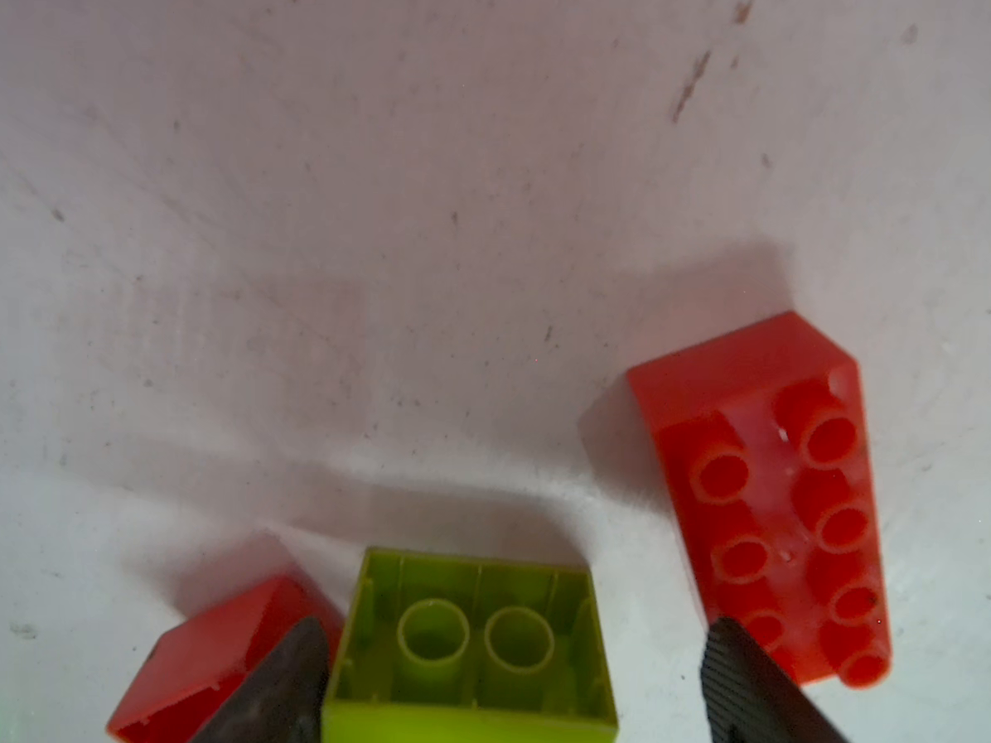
- If this photo were flipped left to right, would the red brick at pixel (775, 504) appear to the right or left of the upturned green brick at pixel (468, 740)?
- Left.
- Sliding the camera sideways to centre the red brick at pixel (775, 504), which way should it move, left or right?
- Right.
